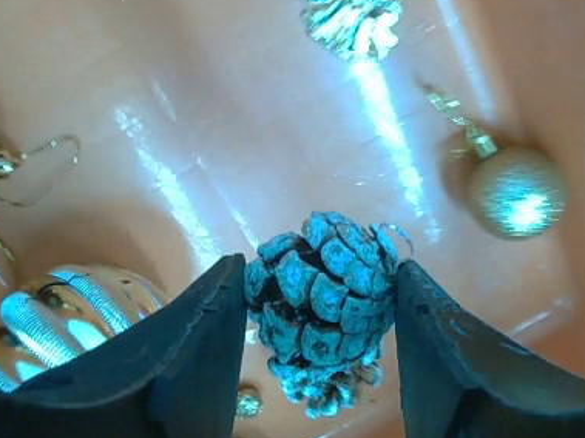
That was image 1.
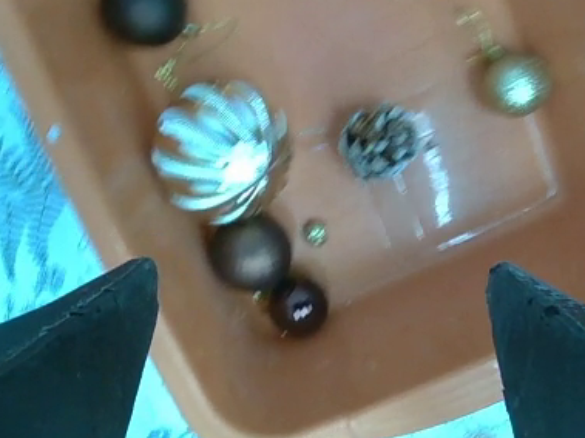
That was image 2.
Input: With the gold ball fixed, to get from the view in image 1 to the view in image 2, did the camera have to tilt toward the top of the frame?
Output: No.
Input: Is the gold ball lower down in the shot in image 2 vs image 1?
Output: No.
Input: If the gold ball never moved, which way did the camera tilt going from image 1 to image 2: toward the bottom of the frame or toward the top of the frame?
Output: Toward the bottom of the frame.
